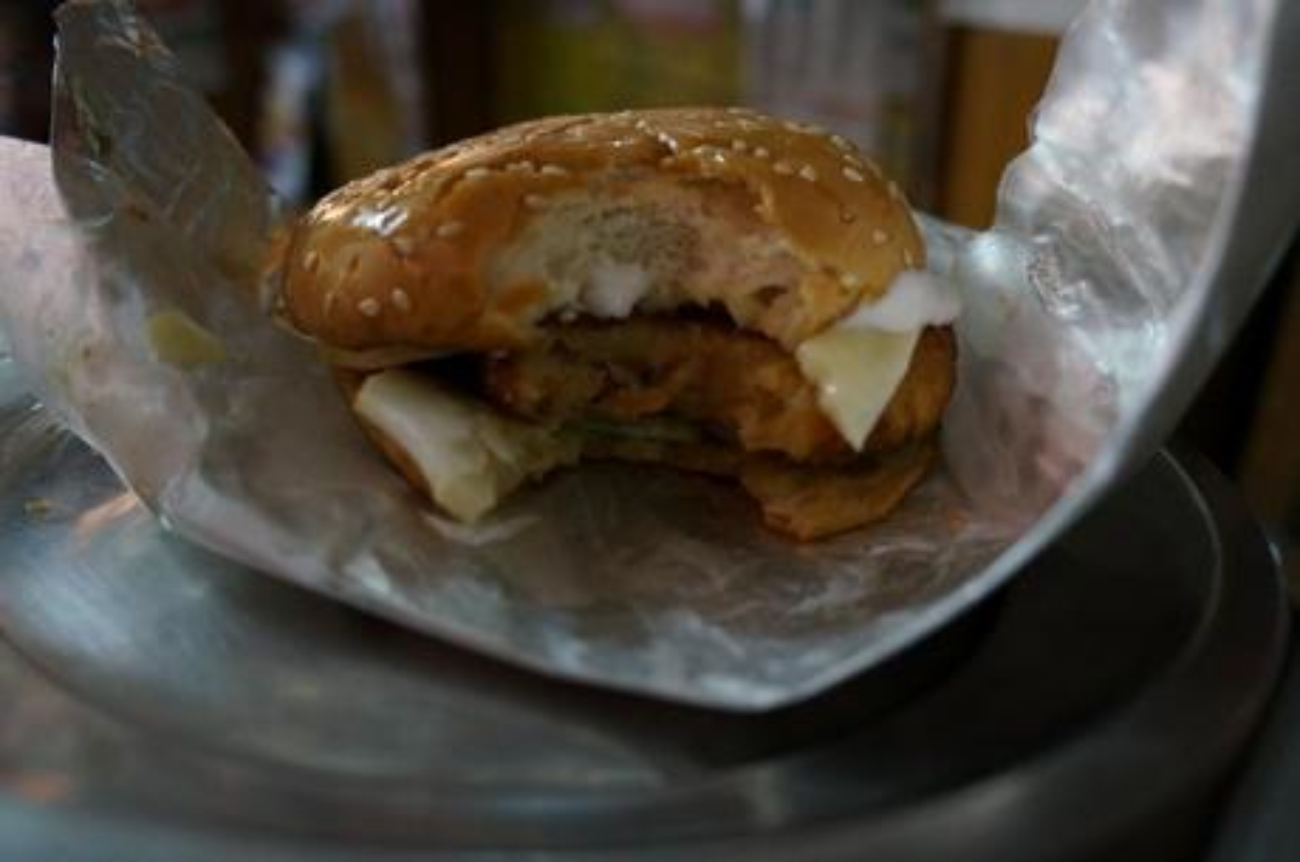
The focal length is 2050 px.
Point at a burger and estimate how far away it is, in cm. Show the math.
Location: (637, 312)
Edges: (286, 278), (953, 346)
Apparent span = √((953 − 286)² + (346 − 278)²) = 670 px
Actual span ≈ 10.6 cm
Depth = focal length × actual span ÷ apparent span = 2050 × 10.6 ÷ 670 = 32.4 cm
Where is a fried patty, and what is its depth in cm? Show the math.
Location: (705, 385)
Edges: (490, 363), (942, 408)
Apparent span = √((942 − 490)² + (408 − 363)²) = 454 px
Actual span ≈ 7.4 cm
Depth = focal length × actual span ÷ apparent span = 2050 × 7.4 ÷ 454 = 33.4 cm
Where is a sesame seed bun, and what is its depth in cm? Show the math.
Location: (600, 182)
Edges: (289, 261), (905, 204)
Apparent span = √((905 − 289)² + (261 − 204)²) = 619 px
Actual span ≈ 9.7 cm
Depth = focal length × actual span ÷ apparent span = 2050 × 9.7 ÷ 619 = 32.1 cm
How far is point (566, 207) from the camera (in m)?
0.322
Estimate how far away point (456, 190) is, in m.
0.319
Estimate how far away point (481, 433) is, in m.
0.322
